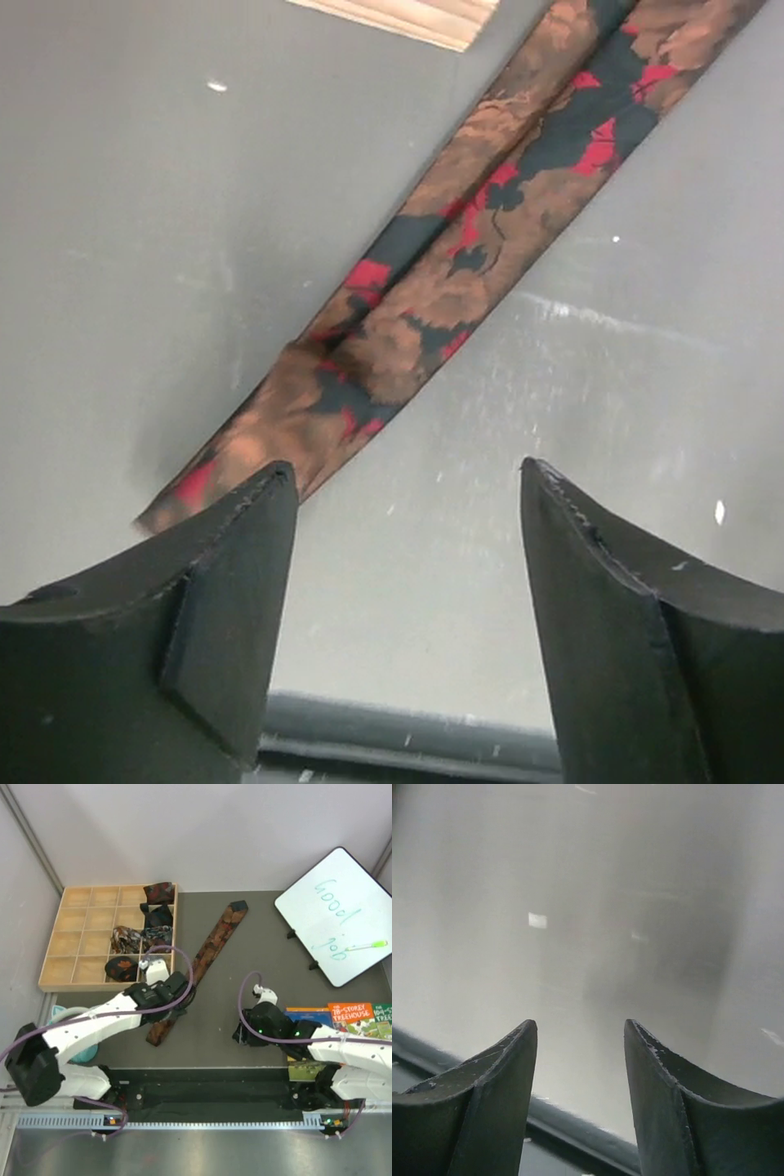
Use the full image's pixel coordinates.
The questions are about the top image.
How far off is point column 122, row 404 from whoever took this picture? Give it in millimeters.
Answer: Around 234 mm.
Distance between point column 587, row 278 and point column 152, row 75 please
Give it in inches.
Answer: That's roughly 6.5 in.
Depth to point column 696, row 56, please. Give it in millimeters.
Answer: I'd estimate 201 mm.
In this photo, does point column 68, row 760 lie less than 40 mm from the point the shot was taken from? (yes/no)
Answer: No.
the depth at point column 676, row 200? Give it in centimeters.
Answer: I'd say 22.8 cm.
